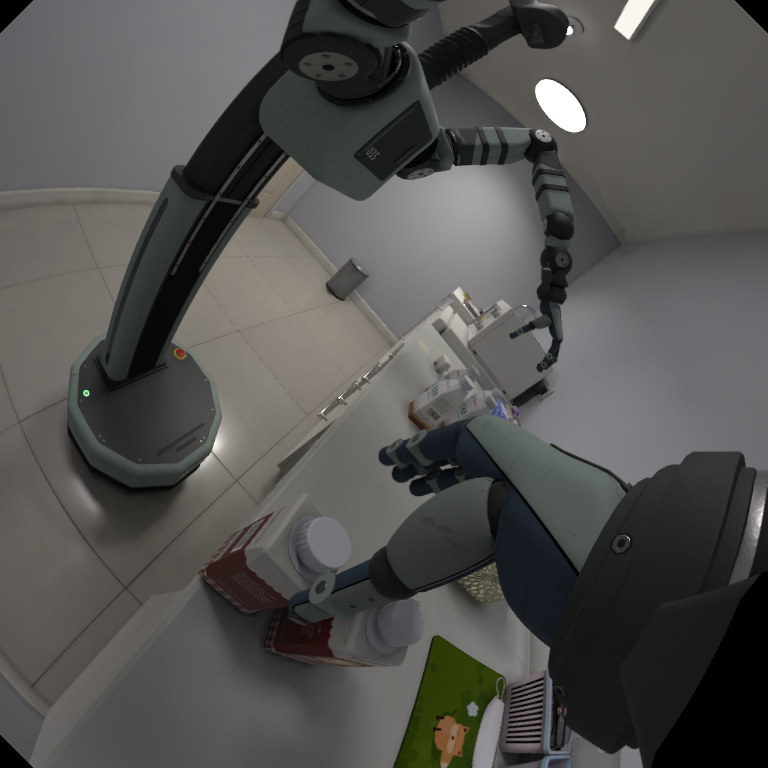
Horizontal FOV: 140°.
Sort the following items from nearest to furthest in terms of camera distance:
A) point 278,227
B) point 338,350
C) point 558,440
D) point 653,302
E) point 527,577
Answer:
1. point 527,577
2. point 558,440
3. point 653,302
4. point 338,350
5. point 278,227

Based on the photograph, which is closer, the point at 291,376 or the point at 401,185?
the point at 291,376

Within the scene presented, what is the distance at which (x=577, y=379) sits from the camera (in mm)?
1192

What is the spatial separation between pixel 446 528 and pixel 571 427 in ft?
3.68

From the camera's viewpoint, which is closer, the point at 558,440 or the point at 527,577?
the point at 527,577

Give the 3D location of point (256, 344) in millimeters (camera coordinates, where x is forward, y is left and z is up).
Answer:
(1622, 703, 218)

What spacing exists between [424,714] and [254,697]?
207 millimetres

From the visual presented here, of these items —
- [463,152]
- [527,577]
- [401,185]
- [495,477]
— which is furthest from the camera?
[401,185]

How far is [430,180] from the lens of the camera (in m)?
2.48

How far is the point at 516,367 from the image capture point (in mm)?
1350

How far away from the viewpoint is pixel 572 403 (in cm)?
108.7

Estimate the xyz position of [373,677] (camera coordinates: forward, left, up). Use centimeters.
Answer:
(21.8, 1.1, -29.7)

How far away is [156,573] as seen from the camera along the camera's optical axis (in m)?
0.64

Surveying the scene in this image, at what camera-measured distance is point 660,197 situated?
3.888 feet

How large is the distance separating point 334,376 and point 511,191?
7.480 ft

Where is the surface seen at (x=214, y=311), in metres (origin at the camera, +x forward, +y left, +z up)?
(1.490, 0.914, 0.391)

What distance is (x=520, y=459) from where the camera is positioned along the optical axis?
7.7cm

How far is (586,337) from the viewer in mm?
1423

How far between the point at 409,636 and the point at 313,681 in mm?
138

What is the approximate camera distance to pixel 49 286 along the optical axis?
0.71 meters

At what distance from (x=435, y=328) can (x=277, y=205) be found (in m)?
2.40

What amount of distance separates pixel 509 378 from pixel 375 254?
205.2 centimetres

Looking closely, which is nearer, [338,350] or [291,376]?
[291,376]
